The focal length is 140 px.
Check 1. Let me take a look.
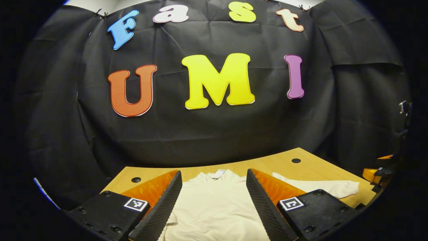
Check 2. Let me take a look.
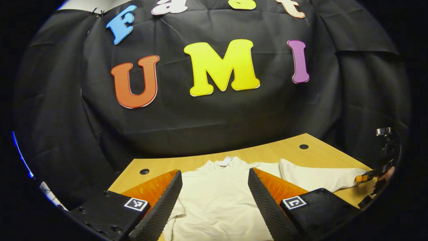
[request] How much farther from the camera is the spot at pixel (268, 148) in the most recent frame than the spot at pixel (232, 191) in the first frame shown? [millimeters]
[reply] 253 millimetres
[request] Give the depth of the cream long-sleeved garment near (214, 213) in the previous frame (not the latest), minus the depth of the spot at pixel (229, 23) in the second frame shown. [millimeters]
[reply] -236 millimetres
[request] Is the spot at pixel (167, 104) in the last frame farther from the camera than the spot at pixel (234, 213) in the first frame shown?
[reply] yes
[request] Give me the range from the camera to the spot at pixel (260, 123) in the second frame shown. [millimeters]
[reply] 729 millimetres
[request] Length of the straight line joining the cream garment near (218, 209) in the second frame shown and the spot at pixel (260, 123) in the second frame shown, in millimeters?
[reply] 558 millimetres
